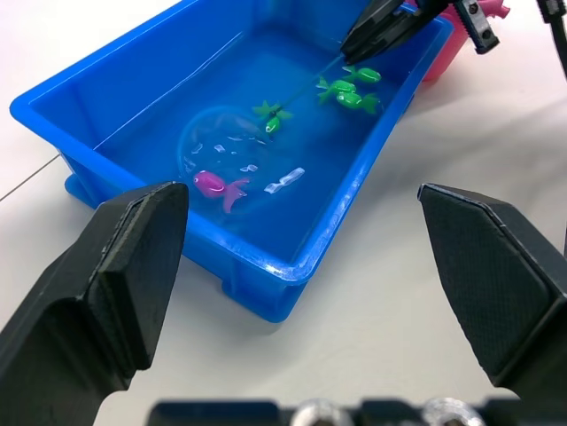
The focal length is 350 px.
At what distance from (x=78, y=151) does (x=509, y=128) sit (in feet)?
1.244

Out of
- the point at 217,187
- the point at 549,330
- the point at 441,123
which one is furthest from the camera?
the point at 441,123

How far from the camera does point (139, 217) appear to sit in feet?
0.219

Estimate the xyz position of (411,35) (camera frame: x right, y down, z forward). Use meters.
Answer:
(0.089, -0.123, 0.237)

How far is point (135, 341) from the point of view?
6.5cm

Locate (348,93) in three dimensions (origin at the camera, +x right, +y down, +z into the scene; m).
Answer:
(0.057, -0.103, 0.298)

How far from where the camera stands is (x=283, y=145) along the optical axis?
0.267 meters

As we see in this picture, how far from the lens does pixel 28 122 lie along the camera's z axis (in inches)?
7.21

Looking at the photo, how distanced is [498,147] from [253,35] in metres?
0.261

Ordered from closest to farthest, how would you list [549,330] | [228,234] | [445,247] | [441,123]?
1. [549,330]
2. [445,247]
3. [228,234]
4. [441,123]

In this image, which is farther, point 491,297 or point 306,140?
point 306,140

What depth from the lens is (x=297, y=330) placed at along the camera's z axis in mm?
217

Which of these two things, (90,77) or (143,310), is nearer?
(143,310)

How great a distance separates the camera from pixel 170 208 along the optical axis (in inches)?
3.24

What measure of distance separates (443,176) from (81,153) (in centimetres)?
27.5

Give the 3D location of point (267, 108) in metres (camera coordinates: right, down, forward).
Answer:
(-0.012, -0.086, 0.284)

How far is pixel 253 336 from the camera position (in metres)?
0.211

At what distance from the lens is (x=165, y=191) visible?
8.0cm

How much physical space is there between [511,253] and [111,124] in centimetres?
25.2

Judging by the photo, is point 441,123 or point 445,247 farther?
point 441,123

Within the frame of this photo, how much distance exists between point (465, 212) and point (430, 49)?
23.6 cm

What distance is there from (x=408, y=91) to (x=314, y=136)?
7.8 centimetres

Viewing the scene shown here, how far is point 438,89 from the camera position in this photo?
361mm
